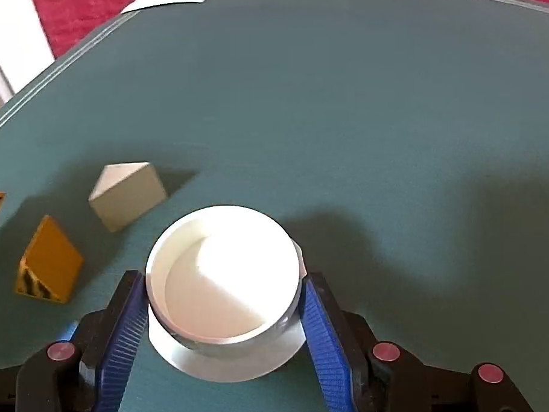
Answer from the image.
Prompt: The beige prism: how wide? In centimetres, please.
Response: I'd say 4.1 centimeters.

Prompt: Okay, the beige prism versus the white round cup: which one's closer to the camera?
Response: The nearer one is the white round cup.

